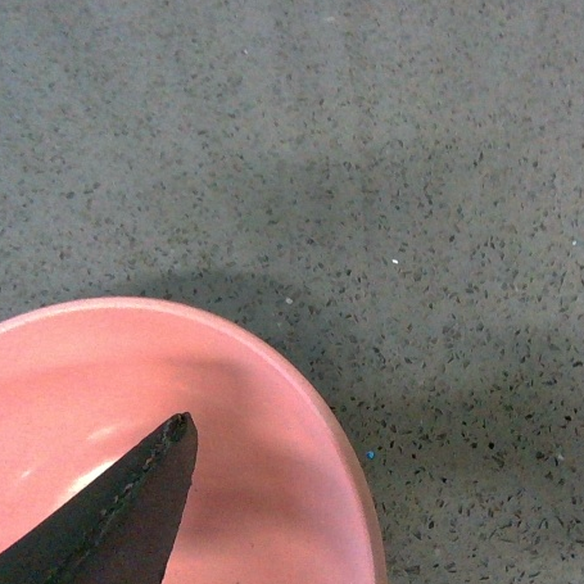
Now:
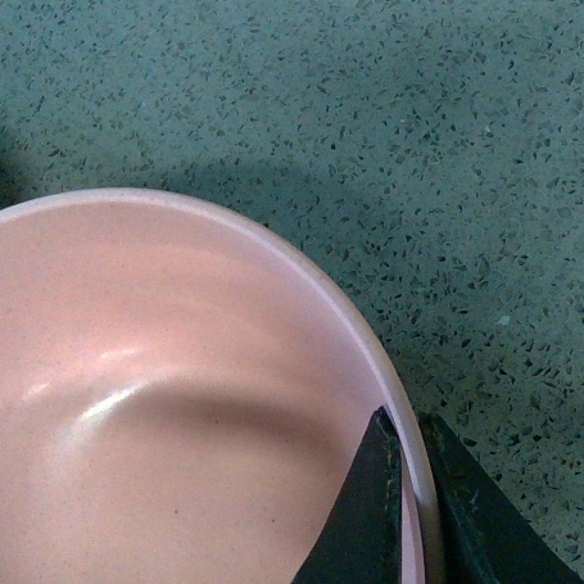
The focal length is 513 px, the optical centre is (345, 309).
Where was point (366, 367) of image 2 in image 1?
moved
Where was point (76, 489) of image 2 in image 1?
out of view
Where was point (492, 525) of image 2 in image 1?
on the gripper
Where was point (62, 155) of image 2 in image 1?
out of view
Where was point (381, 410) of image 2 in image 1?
on the gripper
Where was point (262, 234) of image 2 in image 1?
moved
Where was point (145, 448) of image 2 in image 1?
out of view
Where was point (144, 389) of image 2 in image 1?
out of view
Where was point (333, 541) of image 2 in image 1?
on the gripper
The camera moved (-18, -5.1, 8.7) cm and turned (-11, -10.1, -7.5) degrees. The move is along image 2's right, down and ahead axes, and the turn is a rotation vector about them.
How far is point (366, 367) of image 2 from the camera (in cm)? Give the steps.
In image 1: it moved, so can't triangulate
Depth ≈ 9.0 cm
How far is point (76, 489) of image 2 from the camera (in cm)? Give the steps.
In image 1: out of view, so can't triangulate
Depth ≈ 13.7 cm
